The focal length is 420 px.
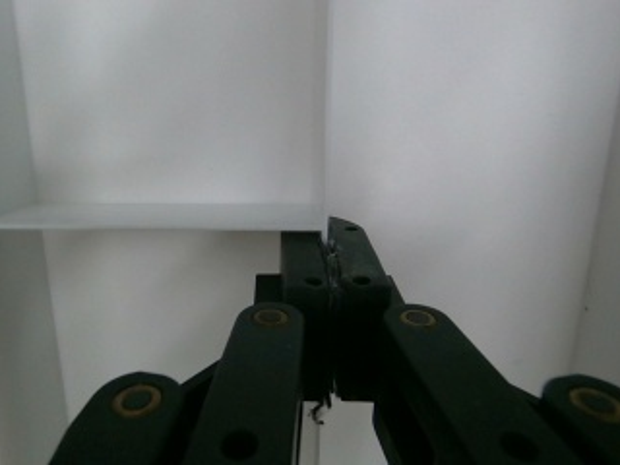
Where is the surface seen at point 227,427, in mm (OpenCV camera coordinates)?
(-10, 24, 50)

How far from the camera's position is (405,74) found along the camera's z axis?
0.515 feet

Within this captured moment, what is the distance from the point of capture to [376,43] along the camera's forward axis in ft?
0.502

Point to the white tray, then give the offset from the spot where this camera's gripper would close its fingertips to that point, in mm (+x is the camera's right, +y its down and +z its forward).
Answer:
(471, 146), offset (60, -41, 52)

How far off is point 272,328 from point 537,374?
163 millimetres

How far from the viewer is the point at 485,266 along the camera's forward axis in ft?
0.577

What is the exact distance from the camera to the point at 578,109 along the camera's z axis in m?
0.164

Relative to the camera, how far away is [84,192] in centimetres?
16.4

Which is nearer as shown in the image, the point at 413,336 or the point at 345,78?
the point at 413,336

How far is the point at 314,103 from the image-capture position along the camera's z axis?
158 mm

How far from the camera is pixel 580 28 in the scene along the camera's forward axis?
15.5 centimetres

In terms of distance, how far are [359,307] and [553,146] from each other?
0.128 meters

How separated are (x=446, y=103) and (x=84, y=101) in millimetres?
139

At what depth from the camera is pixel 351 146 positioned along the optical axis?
0.163m

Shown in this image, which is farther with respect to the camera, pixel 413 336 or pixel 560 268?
pixel 560 268

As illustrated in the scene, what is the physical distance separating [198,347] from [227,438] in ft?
0.444

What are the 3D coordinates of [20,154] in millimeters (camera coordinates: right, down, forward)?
(-111, -30, 154)
